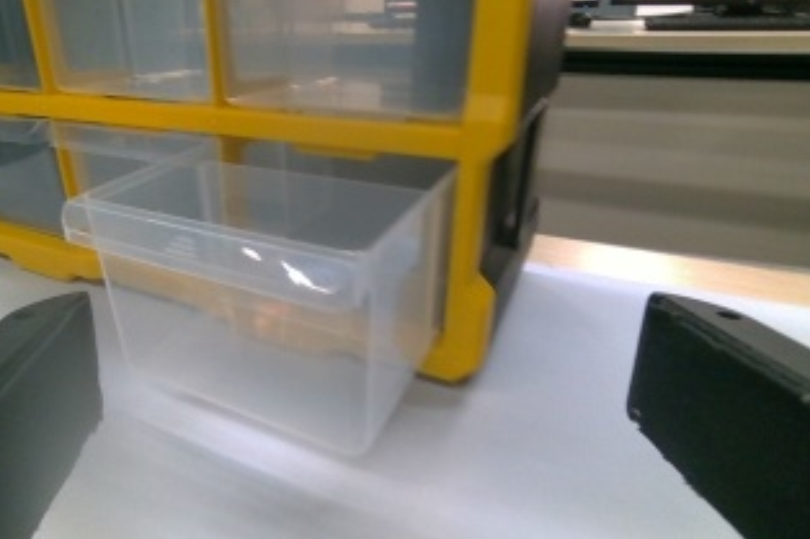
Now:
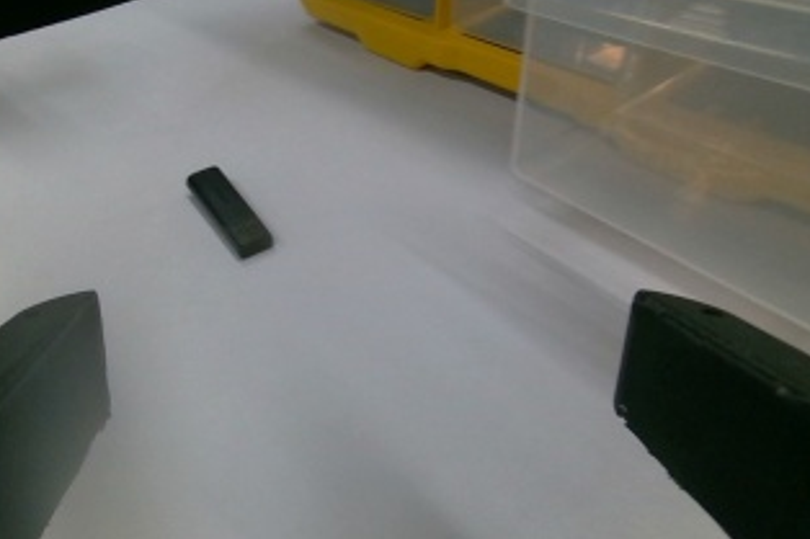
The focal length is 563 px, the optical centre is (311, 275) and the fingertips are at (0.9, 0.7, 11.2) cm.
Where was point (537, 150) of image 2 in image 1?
[151, 345]
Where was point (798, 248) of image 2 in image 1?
[348, 387]
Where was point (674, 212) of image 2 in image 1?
[263, 375]
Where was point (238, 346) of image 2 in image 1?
out of view
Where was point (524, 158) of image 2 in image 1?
[137, 355]
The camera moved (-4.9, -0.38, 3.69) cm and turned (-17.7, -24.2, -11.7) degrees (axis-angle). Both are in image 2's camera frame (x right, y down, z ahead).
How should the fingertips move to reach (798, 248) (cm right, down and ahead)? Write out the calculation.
In image 1: (348, 387)
Lens distortion: small
Without the rotation = (348, 387) rotated by (17.7, 24.2, 11.7) degrees = (598, 245)
Disparity in x = 598 - 798 = -200 px
Pixels from centre = 598 - 311 = 287 px
Depth = (focal length * move right - pixels from centre * move ahead) / disparity = (563 * (-4.9) - 287 * 3.69) / (-200) = (-2758.7 - 1059.03) / (-200) = -3817.73 / (-200) = 19.1 cm
Right of the camera: about 16.7 cm
Down from the camera: about -0.9 cm
Offset = (right, down, depth) - fingertips = (16.7, -0.9, 19.1) - (0.9, 0.7, 11.2) = (15.8, -1.6, 7.9) cm
Is that point where the fingertips would close? no
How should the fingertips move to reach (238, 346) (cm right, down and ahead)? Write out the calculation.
In image 1: out of view, so can't triangulate
Depth by eye: about 20.1 cm
Right of the camera = (x - centre x) * depth / focal length = (238 - 311) * 20.1 / 563 = -2.6 cm
Down from the camera = (y - centre y) * depth / focal length = (346 - 275) * 20.1 / 563 = 2.5 cm
Offset = (right, down, depth) - fingertips = (-2.6, 2.5, 20.1) - (0.9, 0.7, 11.2) = (-3.5, 1.8, 8.9) cm
Is that point where the fingertips would close? no
